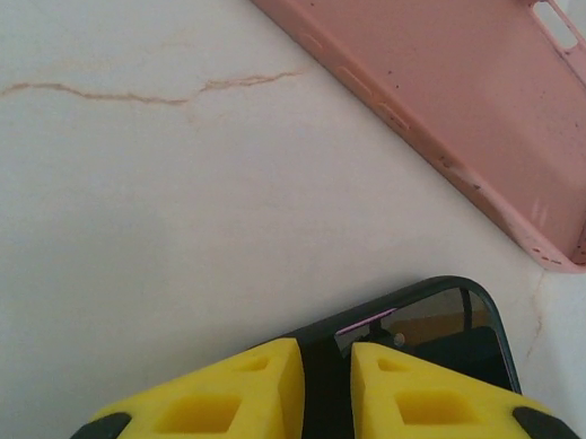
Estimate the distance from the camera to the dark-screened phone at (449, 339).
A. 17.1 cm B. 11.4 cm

B.

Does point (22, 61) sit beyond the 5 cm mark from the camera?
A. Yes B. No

A.

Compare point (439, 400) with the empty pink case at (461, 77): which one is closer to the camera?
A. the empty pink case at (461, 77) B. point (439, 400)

B.

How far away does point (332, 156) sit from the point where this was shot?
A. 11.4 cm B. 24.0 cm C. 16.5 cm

A.

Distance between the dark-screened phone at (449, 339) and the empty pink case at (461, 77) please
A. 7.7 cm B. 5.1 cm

A.

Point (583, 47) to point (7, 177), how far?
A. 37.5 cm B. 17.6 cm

B.

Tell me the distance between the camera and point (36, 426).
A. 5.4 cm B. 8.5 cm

B.

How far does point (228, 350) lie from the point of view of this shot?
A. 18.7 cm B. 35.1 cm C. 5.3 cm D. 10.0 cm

D.

